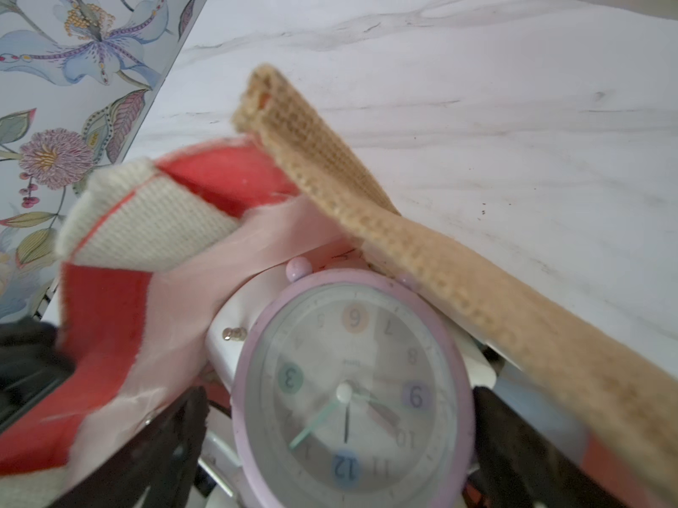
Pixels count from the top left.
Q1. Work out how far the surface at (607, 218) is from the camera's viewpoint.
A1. Around 0.238 m.

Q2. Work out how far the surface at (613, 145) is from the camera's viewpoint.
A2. Around 0.240 m.

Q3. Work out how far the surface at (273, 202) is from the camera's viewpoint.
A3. Around 0.085 m.

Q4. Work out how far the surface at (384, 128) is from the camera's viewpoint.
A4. Around 0.299 m.

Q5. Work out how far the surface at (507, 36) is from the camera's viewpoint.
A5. Around 0.272 m.

